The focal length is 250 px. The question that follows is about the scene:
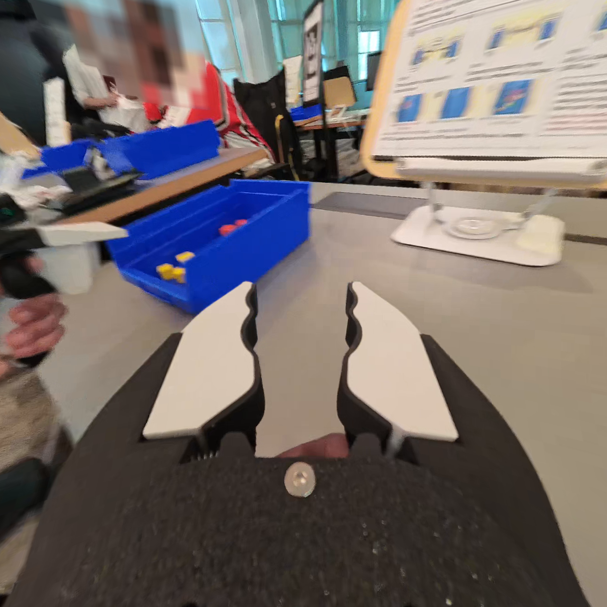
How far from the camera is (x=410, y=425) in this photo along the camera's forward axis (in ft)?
0.206

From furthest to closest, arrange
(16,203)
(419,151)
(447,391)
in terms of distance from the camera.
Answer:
(16,203)
(419,151)
(447,391)

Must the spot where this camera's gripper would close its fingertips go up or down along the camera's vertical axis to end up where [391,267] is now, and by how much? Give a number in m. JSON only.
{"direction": "up", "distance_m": 0.046}

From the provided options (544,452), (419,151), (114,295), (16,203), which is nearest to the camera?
(544,452)

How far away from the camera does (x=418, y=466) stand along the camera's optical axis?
0.181ft

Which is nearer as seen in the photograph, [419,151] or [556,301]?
[556,301]

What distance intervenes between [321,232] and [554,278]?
0.365m

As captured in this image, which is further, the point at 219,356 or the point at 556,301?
the point at 556,301

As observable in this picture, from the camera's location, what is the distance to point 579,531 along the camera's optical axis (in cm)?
15.7

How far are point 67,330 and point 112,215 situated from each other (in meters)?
0.309

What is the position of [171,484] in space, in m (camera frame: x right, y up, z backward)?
(-0.025, -0.034, -0.049)

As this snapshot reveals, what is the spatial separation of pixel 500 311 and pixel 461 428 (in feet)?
1.000

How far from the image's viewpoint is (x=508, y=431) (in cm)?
6.2

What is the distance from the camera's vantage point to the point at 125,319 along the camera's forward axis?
0.398 m

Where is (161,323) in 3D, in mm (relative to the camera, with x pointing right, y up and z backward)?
(-210, -29, -377)

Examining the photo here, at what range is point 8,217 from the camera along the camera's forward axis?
21.53 inches

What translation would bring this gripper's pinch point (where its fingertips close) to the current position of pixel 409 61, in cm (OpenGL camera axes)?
(14.3, 31.4, -19.7)

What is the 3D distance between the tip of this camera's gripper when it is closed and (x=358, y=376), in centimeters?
7.6

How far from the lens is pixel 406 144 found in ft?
1.158

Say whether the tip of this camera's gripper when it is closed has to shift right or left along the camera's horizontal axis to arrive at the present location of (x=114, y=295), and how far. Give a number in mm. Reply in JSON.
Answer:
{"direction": "left", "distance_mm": 339}

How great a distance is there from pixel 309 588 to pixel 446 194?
2.257ft

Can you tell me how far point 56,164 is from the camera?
1.140m

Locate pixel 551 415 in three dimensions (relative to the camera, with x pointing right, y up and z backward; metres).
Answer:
(0.203, -0.092, -0.208)

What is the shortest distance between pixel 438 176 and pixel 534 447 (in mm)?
310

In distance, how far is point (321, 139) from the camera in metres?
2.753

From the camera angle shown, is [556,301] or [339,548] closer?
[339,548]

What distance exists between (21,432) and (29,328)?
1456mm
